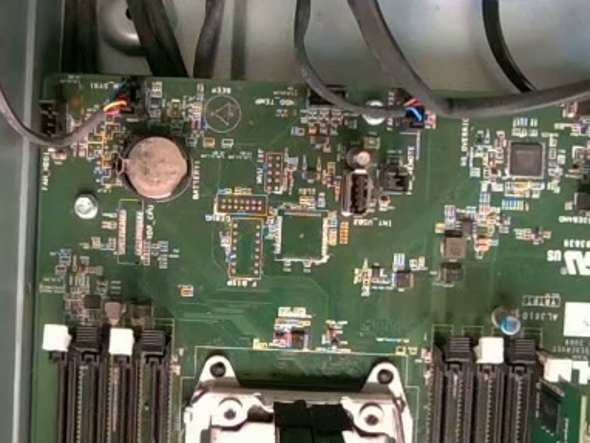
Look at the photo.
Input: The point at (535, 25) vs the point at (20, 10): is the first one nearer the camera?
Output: no
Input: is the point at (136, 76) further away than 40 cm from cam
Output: no
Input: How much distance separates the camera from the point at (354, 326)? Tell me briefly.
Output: 20.8 cm or so.
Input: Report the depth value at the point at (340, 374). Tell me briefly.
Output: About 20.8 cm from the camera.
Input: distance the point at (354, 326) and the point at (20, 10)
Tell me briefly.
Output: About 14.7 cm, straight-line.
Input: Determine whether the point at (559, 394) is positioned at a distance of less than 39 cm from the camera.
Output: yes
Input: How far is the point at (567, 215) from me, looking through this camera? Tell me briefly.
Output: About 20.8 cm.
